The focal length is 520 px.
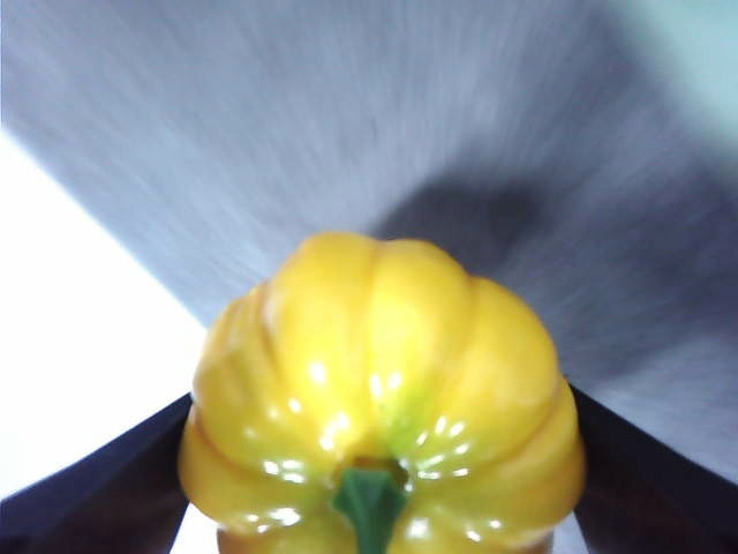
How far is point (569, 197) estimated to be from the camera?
0.155 meters

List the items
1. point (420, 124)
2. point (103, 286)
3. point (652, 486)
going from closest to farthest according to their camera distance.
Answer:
point (652, 486) < point (420, 124) < point (103, 286)

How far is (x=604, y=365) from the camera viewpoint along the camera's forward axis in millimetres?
169

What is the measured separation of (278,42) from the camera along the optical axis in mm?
155

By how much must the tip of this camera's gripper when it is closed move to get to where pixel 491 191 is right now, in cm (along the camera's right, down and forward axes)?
(3.4, -5.5, 3.5)

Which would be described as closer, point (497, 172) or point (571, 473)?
point (571, 473)

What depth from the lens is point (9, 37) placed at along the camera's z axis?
0.555 feet

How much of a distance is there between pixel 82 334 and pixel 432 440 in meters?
0.169

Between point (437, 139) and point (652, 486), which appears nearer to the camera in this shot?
point (652, 486)

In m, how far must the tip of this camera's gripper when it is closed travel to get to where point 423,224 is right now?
0.064

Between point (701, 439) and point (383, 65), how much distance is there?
15.7 centimetres

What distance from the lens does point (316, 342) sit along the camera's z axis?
3.49 inches

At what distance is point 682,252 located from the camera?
0.154 metres

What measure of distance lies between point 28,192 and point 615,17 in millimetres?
198

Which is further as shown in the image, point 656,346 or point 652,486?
point 656,346

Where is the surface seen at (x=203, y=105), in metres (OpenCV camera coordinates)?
(-0.055, -0.054, 0.166)

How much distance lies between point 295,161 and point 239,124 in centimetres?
2.1

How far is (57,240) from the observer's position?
0.191m

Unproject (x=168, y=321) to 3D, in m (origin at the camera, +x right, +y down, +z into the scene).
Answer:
(-0.078, 0.017, 0.194)

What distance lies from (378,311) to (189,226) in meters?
0.113

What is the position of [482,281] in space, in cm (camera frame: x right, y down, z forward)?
(2.1, 0.1, 10.5)

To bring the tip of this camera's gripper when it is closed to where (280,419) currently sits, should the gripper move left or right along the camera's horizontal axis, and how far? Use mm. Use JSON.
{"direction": "left", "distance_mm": 17}

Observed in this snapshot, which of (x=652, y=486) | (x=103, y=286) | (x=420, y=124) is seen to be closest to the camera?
(x=652, y=486)

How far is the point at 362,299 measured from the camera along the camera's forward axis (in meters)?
0.093

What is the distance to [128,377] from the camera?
0.204 m

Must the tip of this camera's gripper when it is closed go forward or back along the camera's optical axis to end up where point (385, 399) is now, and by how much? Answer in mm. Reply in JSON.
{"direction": "back", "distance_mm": 37}
